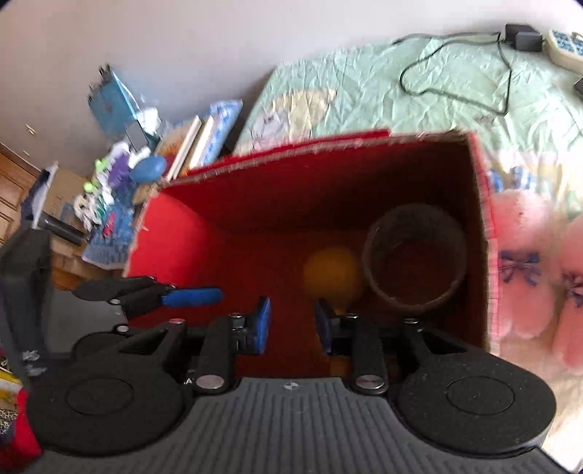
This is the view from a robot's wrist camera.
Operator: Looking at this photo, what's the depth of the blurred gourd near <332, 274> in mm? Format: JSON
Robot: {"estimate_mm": 220}
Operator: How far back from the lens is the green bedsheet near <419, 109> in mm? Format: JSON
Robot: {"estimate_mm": 306}
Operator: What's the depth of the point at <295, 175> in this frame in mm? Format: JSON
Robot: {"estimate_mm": 207}
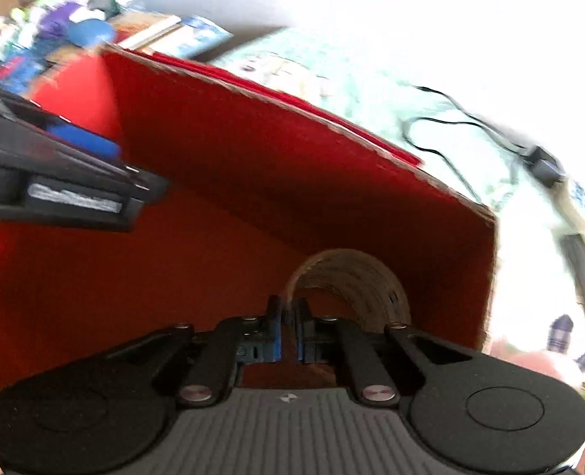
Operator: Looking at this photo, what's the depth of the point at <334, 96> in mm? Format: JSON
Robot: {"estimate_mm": 382}
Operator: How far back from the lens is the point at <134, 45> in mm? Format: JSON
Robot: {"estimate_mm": 376}
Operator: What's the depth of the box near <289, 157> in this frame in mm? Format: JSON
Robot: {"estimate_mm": 173}
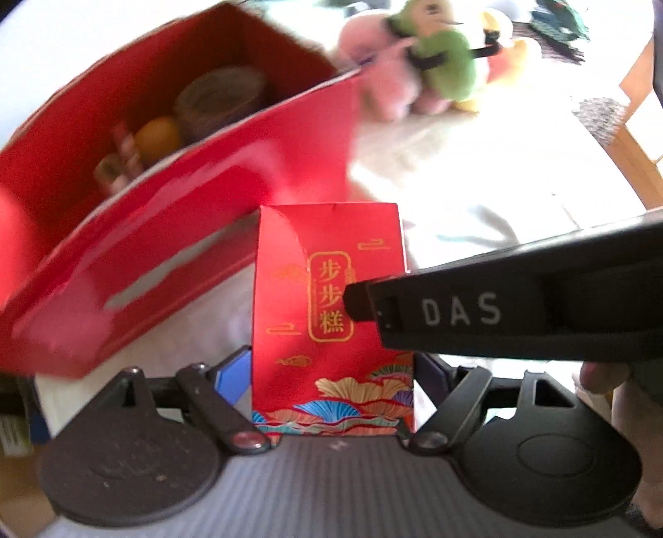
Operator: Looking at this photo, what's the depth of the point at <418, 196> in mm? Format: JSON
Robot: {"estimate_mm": 260}
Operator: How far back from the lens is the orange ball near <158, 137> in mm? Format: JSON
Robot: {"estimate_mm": 213}
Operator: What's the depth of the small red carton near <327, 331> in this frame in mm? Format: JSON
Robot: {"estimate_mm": 137}
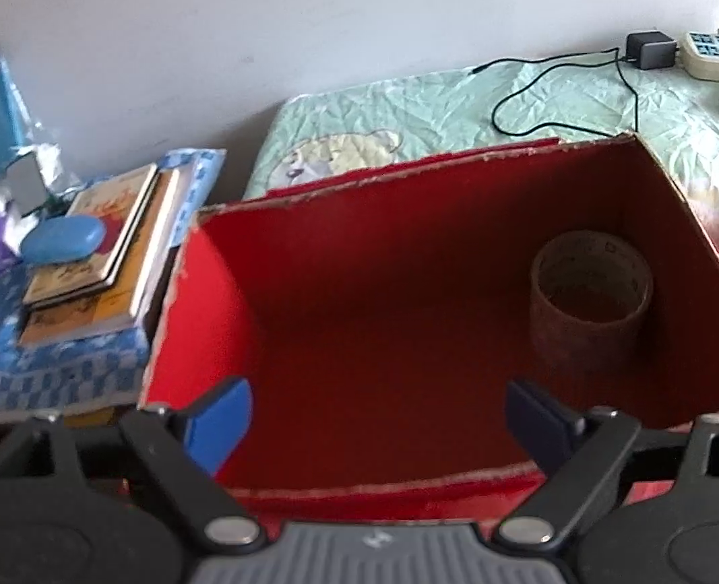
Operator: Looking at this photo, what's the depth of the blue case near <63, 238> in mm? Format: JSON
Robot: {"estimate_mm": 513}
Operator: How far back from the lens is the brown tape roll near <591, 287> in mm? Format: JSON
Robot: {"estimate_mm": 348}
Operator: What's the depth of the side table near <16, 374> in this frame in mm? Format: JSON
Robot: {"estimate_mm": 473}
